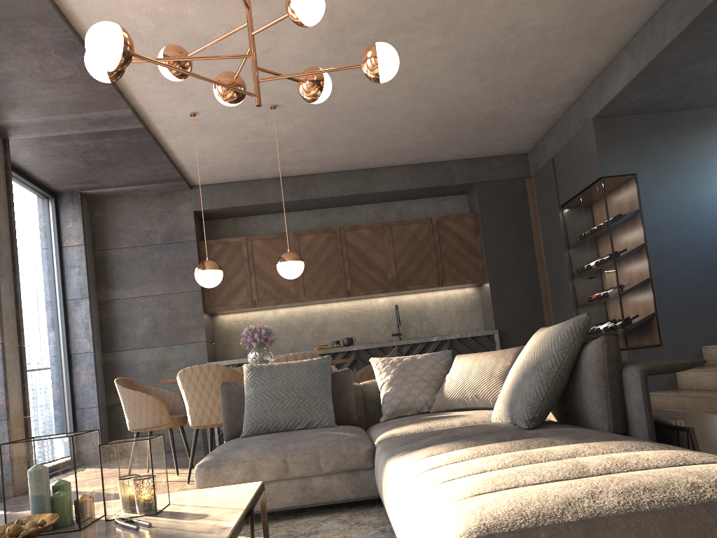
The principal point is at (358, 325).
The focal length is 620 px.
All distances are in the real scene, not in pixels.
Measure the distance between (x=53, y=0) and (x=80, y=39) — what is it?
389 millimetres

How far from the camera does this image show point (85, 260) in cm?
686

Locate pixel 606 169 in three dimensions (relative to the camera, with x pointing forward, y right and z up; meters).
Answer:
(5.77, 2.31, 1.45)

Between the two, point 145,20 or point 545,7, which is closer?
point 145,20

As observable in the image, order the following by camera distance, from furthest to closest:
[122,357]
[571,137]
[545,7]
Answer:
[122,357] → [571,137] → [545,7]

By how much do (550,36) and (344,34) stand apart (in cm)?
163

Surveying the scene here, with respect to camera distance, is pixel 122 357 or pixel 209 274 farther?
pixel 122 357

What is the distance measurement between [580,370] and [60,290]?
6062mm

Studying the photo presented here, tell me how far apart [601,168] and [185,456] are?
495 centimetres

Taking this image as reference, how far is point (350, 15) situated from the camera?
13.8 ft

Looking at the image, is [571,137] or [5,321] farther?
[571,137]

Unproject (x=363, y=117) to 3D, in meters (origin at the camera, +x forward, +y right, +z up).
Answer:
(5.90, 0.04, 1.99)

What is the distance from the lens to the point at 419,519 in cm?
144

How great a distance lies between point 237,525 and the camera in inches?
62.0

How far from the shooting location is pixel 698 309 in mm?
5712

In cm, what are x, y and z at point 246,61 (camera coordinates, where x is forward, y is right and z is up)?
(463, -84, 198)

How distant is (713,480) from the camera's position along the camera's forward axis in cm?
128

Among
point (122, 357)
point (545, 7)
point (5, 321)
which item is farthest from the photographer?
point (122, 357)

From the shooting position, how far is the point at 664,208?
577 centimetres

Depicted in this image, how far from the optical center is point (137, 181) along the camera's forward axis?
267 inches

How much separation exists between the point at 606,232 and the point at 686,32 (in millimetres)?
1870

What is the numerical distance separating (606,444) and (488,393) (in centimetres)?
154

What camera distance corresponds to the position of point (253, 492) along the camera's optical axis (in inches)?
77.6
